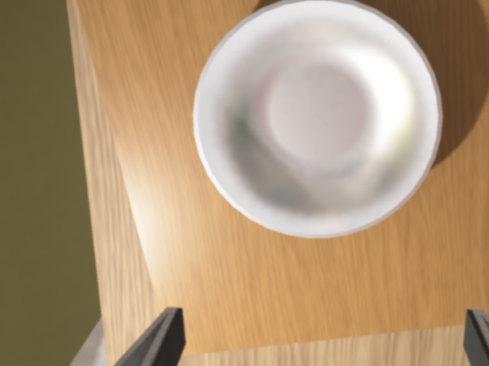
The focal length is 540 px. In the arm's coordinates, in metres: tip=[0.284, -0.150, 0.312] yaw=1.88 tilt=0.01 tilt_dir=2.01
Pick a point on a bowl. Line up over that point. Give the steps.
Bowl: pixel (317, 117)
Where the gripper would land: (319, 113)
Offset right in the image ≈ -0.002 m
Offset up in the image ≈ -0.003 m
Image right, in the arm's axes = (cos(yaw), sin(yaw)) = (cos(1.88), sin(1.88)) = (-0.304, 0.953)
Image up, in the arm's axes = (-sin(yaw), cos(yaw)) = (-0.953, -0.304)
Move = offset right × image right + offset up × image up = -0.002 × (-0.304, 0.953) + (-0.003) × (-0.953, -0.304) = (0.003, -0.001) m
Target = tip + move = (0.284, -0.150) + (0.003, -0.001) = (0.287, -0.151) m
Distance to move = √(0.003² + (-0.001)²) = 0.003 m
Lined up to begin with (within 0.02 m)? 0.003 < 0.02, so yes
